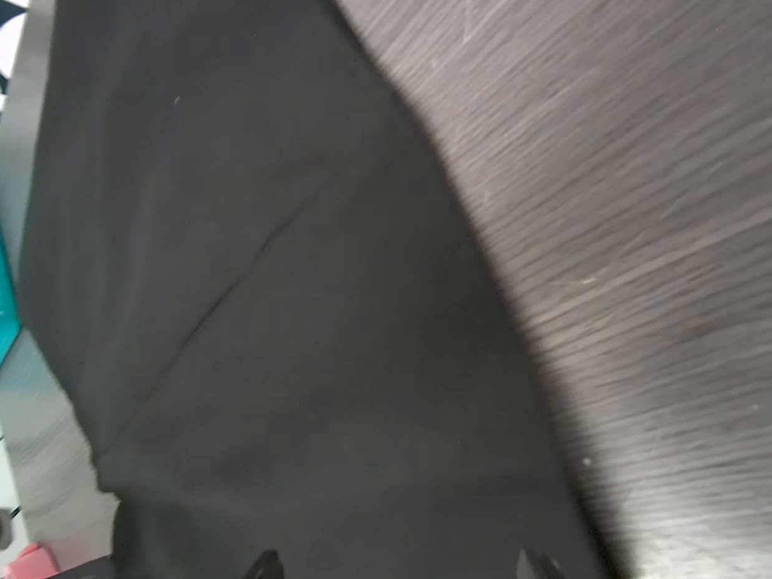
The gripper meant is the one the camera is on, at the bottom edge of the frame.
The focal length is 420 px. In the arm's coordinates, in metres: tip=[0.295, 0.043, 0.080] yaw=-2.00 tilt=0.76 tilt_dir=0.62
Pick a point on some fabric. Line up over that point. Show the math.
Fabric: at (269, 322)
Where the gripper would land: (517, 469)
Gap right in the image ~ -0.132 m
Gap up in the image ~ 0.042 m
Image right, in the arm's axes = (cos(yaw), sin(yaw)) = (cos(-2.00), sin(-2.00)) = (-0.416, -0.909)
Image up, in the arm's axes = (-sin(yaw), cos(yaw)) = (0.909, -0.416)
Move = gap right * image right + gap up * image up = -0.132 * (-0.416, -0.909) + 0.042 * (0.909, -0.416) = (0.093, 0.103) m
Target = tip + move = (0.295, 0.043) + (0.093, 0.103) = (0.388, 0.146) m
Distance to move = sqrt(0.093**2 + 0.103**2) = 0.139 m
Already lined up (within 0.02 m)? 0.139 >= 0.02, so no
